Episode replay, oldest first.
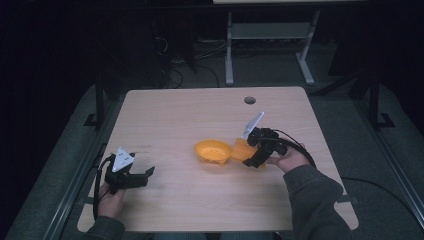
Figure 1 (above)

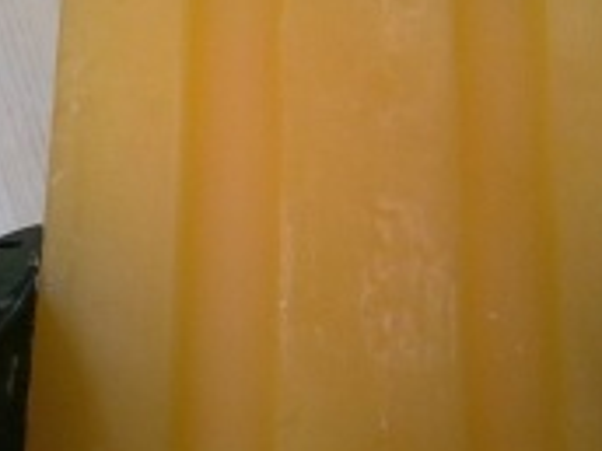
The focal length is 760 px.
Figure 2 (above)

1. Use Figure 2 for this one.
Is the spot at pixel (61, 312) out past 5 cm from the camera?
yes
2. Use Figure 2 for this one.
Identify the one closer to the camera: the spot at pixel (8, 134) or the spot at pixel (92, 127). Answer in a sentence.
Of the two, the spot at pixel (8, 134) and the spot at pixel (92, 127), the one nearest the camera is the spot at pixel (92, 127).
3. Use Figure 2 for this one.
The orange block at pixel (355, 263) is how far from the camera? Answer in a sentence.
The z-distance from the camera to the orange block at pixel (355, 263) is 7.7 cm.
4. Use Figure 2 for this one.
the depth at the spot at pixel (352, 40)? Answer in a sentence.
The spot at pixel (352, 40) lies at roughly 8.1 cm from the camera.
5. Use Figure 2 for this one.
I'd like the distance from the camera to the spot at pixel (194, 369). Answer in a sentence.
Seen from the camera, the spot at pixel (194, 369) lies at a depth of 7.6 cm.
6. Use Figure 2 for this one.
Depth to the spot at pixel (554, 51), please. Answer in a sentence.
The camera is separated from the spot at pixel (554, 51) by 8.3 cm.
